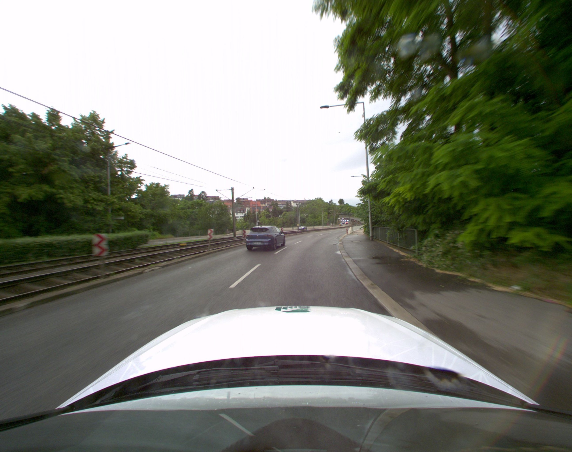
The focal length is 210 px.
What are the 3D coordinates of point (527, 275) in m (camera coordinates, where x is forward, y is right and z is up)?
(4.12, 4.56, -0.97)

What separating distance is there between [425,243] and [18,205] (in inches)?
1267

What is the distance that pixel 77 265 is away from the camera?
8579mm

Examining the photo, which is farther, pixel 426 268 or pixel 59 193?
pixel 59 193

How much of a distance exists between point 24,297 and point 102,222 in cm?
2370

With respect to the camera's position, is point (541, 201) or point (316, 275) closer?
point (541, 201)

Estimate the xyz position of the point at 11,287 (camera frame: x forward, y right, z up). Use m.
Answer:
(6.04, -7.87, -1.75)

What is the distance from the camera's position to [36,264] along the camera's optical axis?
999cm

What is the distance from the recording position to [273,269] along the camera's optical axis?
7.26 m

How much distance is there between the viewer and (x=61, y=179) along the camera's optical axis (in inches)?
782

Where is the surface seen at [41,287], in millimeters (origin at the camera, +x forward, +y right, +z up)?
(6208, -7203, -1787)

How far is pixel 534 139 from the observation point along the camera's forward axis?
4013mm

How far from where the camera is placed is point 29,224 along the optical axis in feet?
66.6

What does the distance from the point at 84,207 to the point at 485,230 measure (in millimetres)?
31197

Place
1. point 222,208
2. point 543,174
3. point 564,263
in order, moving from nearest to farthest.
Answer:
point 564,263 → point 543,174 → point 222,208

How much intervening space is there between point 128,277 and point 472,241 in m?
9.45

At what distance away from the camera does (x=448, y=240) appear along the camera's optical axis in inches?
248

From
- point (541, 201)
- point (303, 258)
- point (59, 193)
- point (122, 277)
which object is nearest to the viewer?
point (541, 201)

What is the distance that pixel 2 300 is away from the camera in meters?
4.92

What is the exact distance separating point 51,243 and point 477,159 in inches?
709

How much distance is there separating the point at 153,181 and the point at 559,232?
4625cm

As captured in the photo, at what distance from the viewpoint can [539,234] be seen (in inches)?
152

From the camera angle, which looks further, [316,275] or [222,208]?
[222,208]
